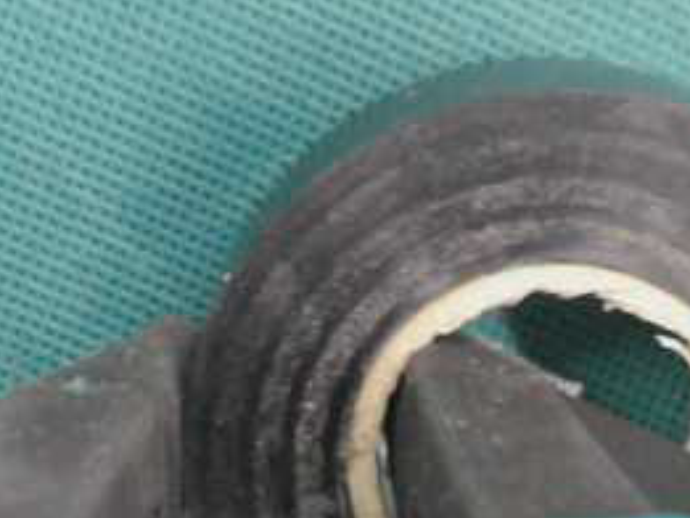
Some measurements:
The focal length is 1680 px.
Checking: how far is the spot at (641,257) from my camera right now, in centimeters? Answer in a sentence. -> The depth of the spot at (641,257) is 12.6 centimeters.
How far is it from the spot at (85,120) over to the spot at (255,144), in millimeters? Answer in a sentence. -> Measured in 3D, the distance from the spot at (85,120) to the spot at (255,144) is 16 millimeters.
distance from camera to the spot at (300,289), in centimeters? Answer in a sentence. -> The estimated depth of the spot at (300,289) from the camera is 12.6 centimeters.
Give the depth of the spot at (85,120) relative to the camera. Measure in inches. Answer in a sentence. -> Relative to the camera, the spot at (85,120) sits at a depth of 6.2 inches.
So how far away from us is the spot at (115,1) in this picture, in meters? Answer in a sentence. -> The spot at (115,1) has a depth from the camera of 0.156 meters.
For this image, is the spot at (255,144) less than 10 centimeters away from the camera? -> no
